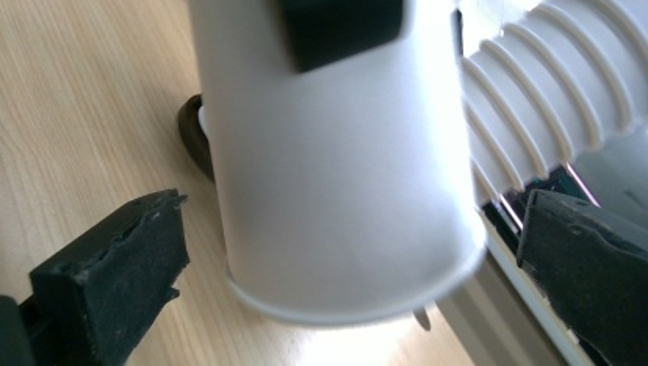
I'd like the distance from the camera to the point at (x=226, y=216). about 10 cm
At which pixel can you see the cup, and how far away, in cm? If it isn't there, say 'None'. (x=337, y=150), 7 cm
